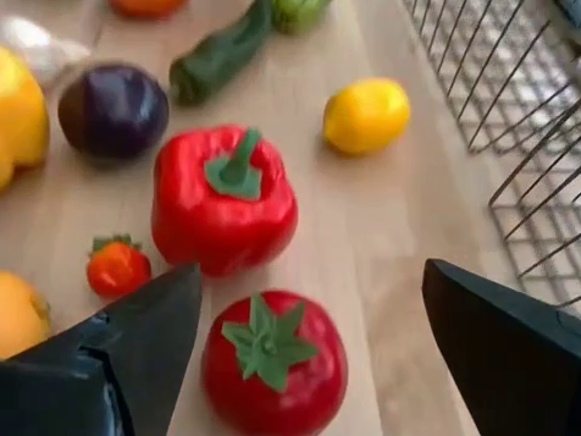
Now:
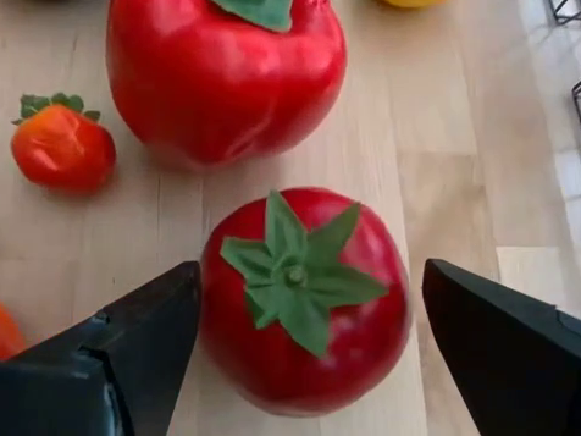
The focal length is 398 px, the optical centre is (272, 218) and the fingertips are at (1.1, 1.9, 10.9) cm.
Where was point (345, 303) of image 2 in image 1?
[298, 362]
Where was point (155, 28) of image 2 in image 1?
[181, 205]
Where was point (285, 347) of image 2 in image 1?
[261, 391]
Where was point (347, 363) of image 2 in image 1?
[301, 405]
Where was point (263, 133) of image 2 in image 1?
[247, 257]
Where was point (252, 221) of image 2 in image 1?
[241, 312]
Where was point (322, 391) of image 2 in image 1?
[287, 425]
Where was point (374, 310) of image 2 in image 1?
[319, 370]
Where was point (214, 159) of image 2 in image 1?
[217, 274]
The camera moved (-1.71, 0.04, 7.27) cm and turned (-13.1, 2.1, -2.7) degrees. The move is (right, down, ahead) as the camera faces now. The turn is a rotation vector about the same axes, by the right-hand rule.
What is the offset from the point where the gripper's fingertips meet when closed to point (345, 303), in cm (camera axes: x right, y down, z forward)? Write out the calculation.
In image 1: (298, 362)
Lens distortion: small
Without the rotation = (298, 362) rotated by (13.1, -2.1, 2.7) degrees = (278, 266)
Disparity in x = 278 - 345 = -67 px
Pixels from centre = 278 - 272 = 6 px
Depth = (focal length * move right - pixels from centre * move ahead) / disparity = (398 * (-1.71) - 6 * 7.27) / (-67) = (-680.58 - 43.62) / (-67) = -724.2 / (-67) = 10.8 cm
Right of the camera = (x - centre x) * depth / focal length = (345 - 272) * 10.8 / 398 = 2.0 cm
Down from the camera = (y - centre y) * depth / focal length = (303 - 218) * 10.8 / 398 = 2.3 cm
From the fingertips = (right, down, depth) - fingertips = (2.0, 2.3, 10.8) - (1.1, 1.9, 10.9) = (0.9, 0.4, -0.1) cm
Between the fingers? yes
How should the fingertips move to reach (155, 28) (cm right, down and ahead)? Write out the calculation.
In image 1: (181, 205)
Lens distortion: small
Without the rotation = (181, 205) rotated by (13.1, -2.1, 2.7) degrees = (165, 106)
Disparity in y = 106 - 28 = 78 px
Pixels from centre = 106 - 218 = -112 px
Depth = (focal length * move down - pixels from centre * move ahead) / disparity = (398 * 0.04 - (-112) * 7.27) / 78 = (15.92 - (-814.24)) / 78 = 830.16 / 78 = 10.6 cm
Right of the camera = (x - centre x) * depth / focal length = (155 - 272) * 10.6 / 398 = -3.1 cm
Down from the camera = (y - centre y) * depth / focal length = (28 - 218) * 10.6 / 398 = -5.1 cm
From the fingertips = (right, down, depth) - fingertips = (-3.1, -5.1, 10.6) - (1.1, 1.9, 10.9) = (-4.2, -7.0, -0.3) cm
Between the fingers? no
